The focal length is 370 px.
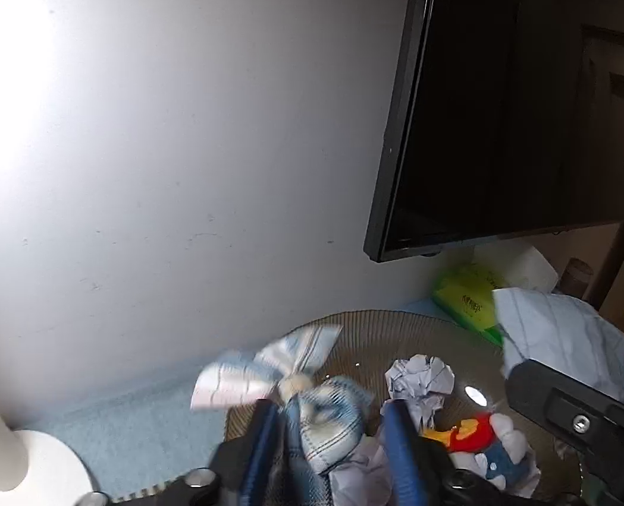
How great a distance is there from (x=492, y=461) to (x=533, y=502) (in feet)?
0.534

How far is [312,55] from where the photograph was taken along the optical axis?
0.836ft

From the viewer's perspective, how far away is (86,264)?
0.232 m

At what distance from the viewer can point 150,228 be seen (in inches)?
9.92

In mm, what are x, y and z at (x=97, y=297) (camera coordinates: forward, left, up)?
(247, 166, -28)

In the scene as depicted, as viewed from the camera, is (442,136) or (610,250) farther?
(610,250)

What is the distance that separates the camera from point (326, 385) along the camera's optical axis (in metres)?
0.115

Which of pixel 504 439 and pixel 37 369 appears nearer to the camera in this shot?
pixel 504 439

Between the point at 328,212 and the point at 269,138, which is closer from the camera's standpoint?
the point at 269,138

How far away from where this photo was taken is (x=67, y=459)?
205 mm

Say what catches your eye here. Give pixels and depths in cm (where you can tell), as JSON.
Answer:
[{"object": "dark wall screen", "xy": [511, 86], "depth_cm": 22.5}, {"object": "plaid bow tie", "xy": [327, 430]}, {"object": "small plush toy", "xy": [482, 442], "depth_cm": 19.9}]

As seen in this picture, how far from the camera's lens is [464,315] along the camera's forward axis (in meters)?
0.443

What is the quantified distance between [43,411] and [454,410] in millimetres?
383

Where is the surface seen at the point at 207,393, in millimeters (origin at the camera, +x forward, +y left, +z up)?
(131, 42, -53)

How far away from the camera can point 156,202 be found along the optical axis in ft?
0.811

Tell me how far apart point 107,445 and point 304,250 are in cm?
25.1

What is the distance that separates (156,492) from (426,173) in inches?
11.81

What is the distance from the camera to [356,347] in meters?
0.314
